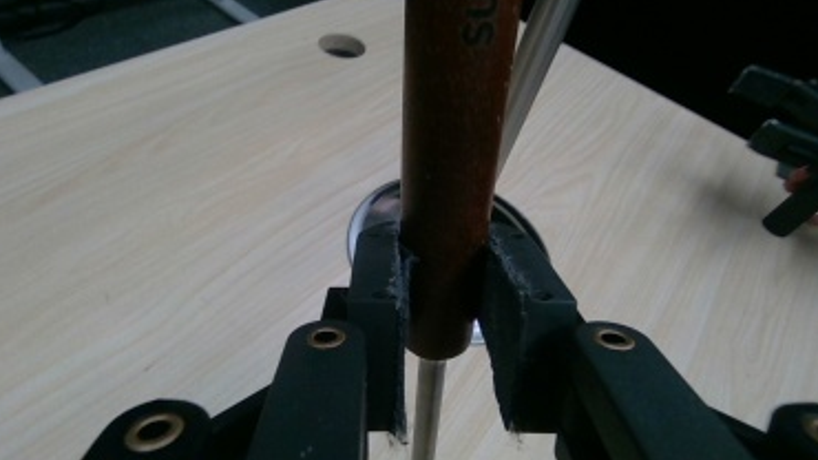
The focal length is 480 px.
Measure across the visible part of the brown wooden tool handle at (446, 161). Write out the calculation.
Real size ≈ 1.6 cm
Edge pixels: (404, 159), (497, 164)
Size in the image = √((497 − 404)² + (164 − 159)²) = 93 px
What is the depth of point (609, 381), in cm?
6.1
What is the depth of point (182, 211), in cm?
32.6
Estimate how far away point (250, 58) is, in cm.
46.4
